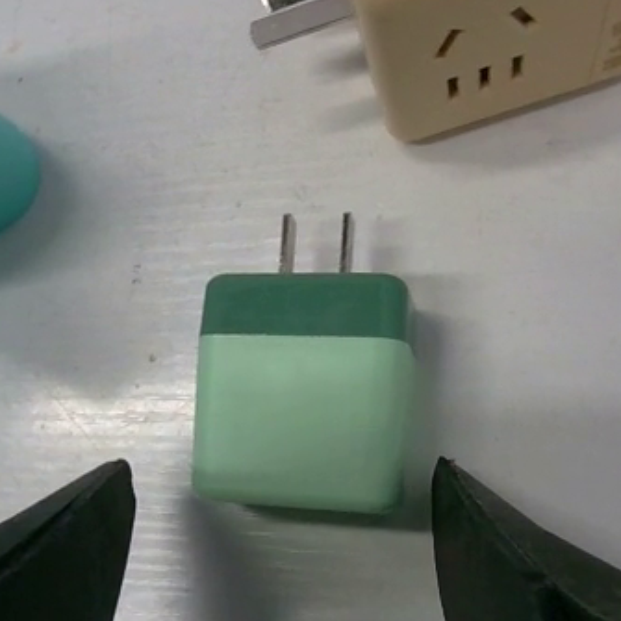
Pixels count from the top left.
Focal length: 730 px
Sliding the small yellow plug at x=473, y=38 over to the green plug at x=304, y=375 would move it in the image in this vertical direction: down.
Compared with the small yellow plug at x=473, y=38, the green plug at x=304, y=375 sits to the left in the photo.
